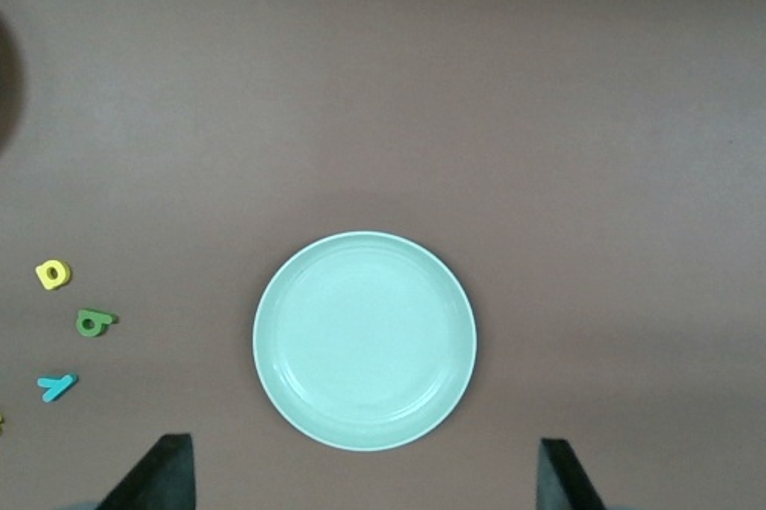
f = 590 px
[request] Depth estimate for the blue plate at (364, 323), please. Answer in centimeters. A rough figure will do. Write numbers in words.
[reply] fifty-four centimetres
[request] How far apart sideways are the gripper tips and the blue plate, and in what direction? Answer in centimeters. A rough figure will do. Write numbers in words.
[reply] left three centimetres
